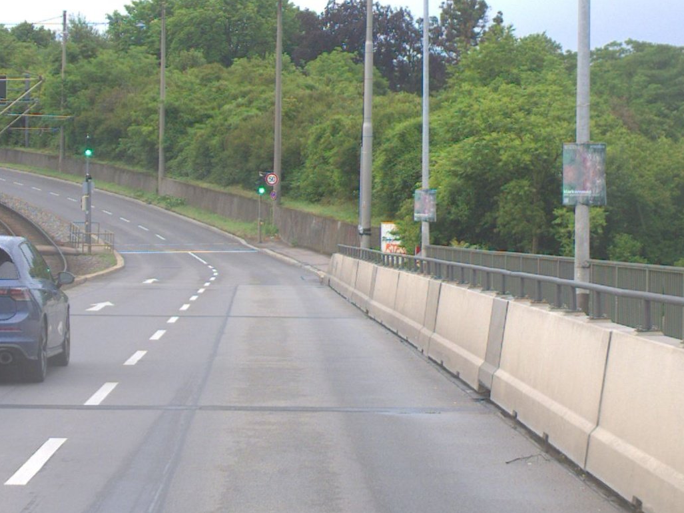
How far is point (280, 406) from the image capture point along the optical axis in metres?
20.0

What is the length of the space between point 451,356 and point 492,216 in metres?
42.4

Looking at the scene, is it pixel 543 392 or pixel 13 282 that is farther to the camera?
pixel 13 282

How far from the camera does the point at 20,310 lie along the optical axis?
69.6 ft

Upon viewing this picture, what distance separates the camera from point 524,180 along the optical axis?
2722 inches

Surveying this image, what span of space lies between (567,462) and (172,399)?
587 centimetres

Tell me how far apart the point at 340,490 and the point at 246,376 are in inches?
424

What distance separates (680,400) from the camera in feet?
40.3

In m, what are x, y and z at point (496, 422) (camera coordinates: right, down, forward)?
(1.25, 1.34, 18.64)

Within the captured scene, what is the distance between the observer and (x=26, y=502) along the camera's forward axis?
12958 millimetres

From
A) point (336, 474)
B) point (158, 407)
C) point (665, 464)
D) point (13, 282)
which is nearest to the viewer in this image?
point (665, 464)

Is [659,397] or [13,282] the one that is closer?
[659,397]

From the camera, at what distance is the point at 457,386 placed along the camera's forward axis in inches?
905

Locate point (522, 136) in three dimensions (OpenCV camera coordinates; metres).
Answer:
(5.20, -3.44, 66.16)

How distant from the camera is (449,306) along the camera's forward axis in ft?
94.6

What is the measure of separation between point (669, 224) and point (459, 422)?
53.4m

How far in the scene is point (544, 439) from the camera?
17.8 metres

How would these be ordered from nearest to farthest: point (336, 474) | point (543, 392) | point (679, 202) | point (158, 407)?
point (336, 474), point (543, 392), point (158, 407), point (679, 202)

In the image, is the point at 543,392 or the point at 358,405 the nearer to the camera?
the point at 543,392

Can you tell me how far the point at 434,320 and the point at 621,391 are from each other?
1651cm

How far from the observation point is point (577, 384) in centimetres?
1632

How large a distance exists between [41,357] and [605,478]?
8.13 meters

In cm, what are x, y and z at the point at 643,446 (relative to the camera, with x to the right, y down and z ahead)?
(175, 109, 1334)
